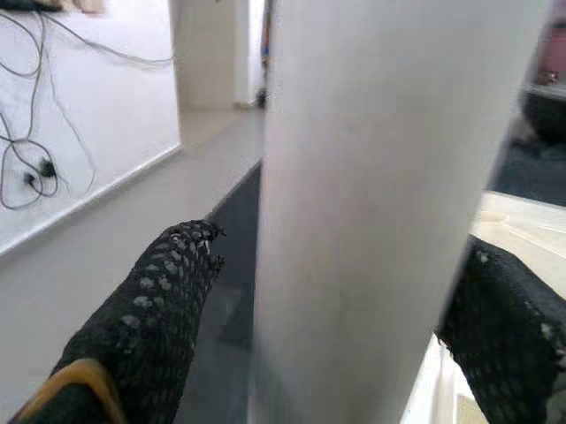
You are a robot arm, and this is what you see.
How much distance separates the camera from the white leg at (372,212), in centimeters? Approx. 5.5 cm.
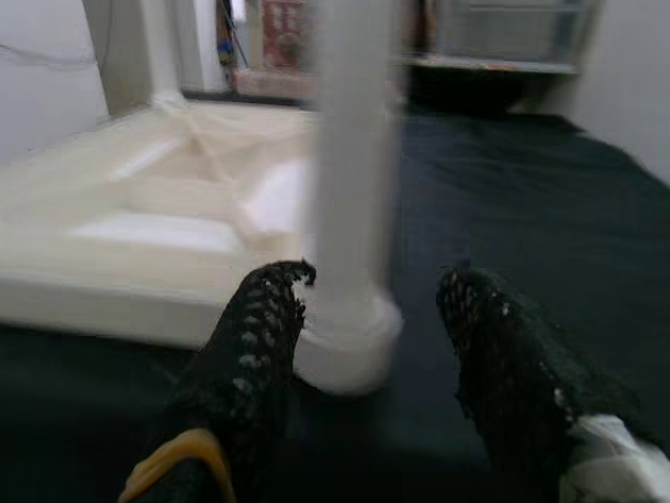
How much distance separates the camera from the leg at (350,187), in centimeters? Approx. 15.5 cm.
